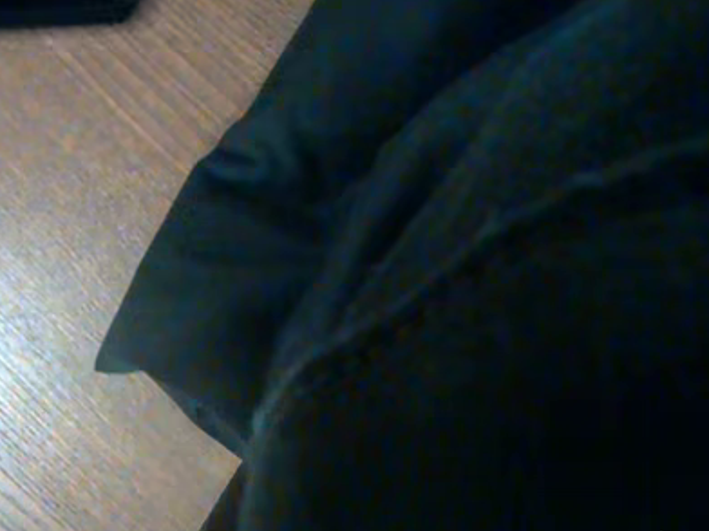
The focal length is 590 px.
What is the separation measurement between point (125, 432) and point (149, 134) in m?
0.118

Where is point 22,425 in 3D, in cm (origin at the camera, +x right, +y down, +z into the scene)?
(-13.2, 6.3, 22.2)

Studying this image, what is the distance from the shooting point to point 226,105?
22.8 cm

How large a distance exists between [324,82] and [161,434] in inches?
5.62

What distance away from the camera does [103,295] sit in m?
0.225

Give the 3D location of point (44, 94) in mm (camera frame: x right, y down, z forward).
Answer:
(-130, -71, 234)

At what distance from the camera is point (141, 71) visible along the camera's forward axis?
0.232 meters

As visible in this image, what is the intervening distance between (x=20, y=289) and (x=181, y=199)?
3.34 inches

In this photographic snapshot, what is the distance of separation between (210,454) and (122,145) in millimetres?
127

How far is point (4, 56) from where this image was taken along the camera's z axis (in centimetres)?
23.7

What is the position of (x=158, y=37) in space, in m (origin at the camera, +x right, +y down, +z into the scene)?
(-0.080, -0.094, 0.232)

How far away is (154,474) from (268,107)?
143 mm

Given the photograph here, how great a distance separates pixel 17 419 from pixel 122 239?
8.3 centimetres

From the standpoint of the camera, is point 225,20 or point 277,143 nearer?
point 277,143

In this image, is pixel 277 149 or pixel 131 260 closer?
pixel 277 149

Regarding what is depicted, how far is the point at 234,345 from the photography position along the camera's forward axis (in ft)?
0.568

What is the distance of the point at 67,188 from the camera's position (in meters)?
0.229

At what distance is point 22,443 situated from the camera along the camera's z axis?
0.222m

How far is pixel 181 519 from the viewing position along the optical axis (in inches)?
8.47

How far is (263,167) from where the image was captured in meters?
0.204
